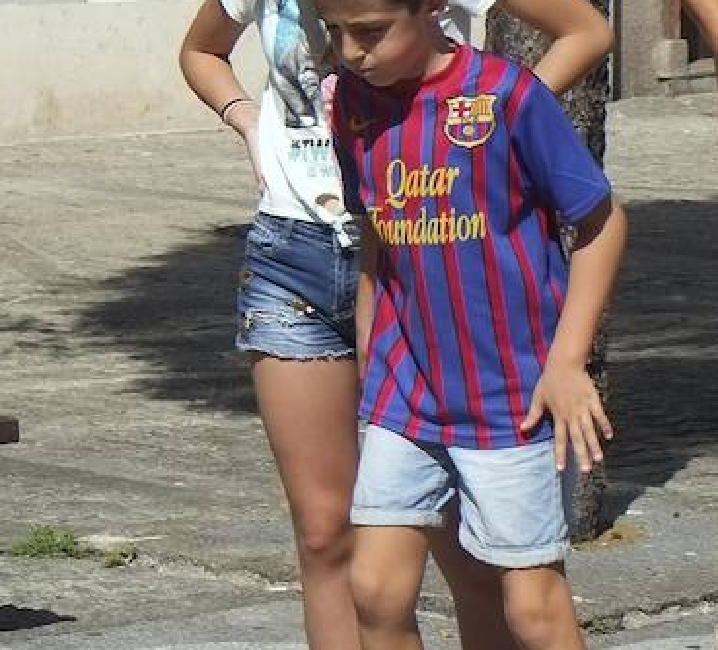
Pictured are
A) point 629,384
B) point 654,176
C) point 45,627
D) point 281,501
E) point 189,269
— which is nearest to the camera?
point 45,627

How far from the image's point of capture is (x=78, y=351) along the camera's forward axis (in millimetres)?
11140

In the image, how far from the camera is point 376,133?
502 cm

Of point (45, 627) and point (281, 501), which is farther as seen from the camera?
point (281, 501)

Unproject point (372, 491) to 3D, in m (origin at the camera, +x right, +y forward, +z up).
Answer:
(0.02, 5.09, -0.25)

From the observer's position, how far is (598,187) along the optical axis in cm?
497

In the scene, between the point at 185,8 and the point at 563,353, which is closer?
the point at 563,353

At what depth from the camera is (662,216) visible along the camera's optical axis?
14.4 m

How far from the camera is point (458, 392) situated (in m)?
5.00

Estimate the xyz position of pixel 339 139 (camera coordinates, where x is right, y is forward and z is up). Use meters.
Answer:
(-0.03, 5.08, 0.28)

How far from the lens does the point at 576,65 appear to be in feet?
17.8

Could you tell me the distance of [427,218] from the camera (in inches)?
196

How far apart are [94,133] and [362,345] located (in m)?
11.9

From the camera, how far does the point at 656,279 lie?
41.4 feet

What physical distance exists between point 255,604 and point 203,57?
1.92 meters

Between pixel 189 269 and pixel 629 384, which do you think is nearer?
pixel 629 384

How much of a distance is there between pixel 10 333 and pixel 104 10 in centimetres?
555

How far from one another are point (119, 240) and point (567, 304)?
8901 mm

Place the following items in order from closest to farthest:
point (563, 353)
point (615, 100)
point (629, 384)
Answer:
1. point (563, 353)
2. point (629, 384)
3. point (615, 100)

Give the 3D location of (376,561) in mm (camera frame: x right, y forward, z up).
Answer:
(26, 5076, -357)

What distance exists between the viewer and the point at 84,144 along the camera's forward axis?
54.7 feet

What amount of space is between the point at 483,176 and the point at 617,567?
2.93 metres

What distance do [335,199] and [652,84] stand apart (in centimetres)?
1399
